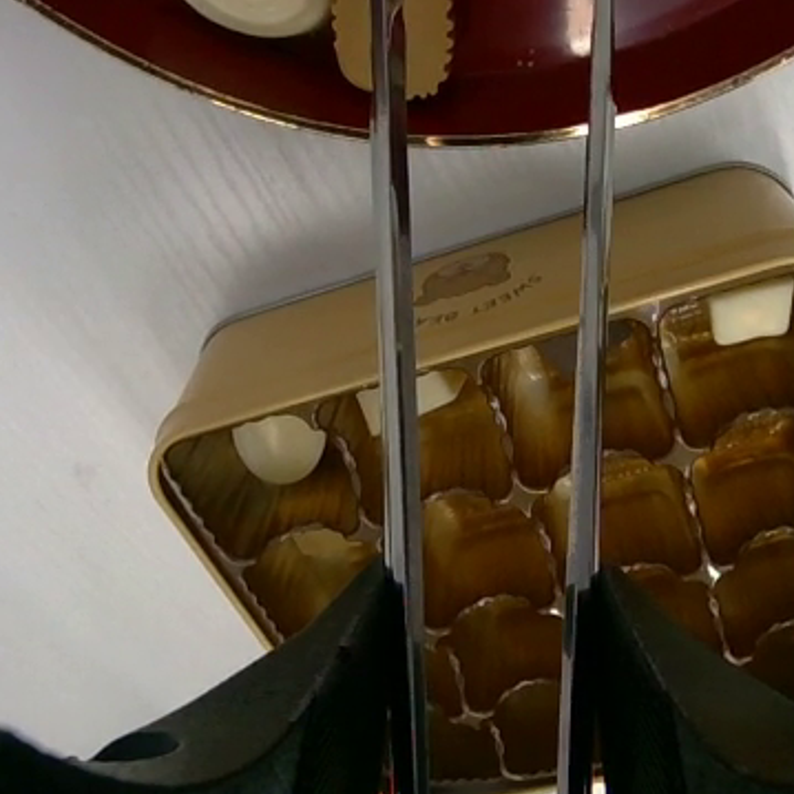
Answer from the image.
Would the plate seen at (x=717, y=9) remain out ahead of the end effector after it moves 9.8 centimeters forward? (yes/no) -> Yes
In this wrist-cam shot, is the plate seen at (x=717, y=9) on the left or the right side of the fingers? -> Right
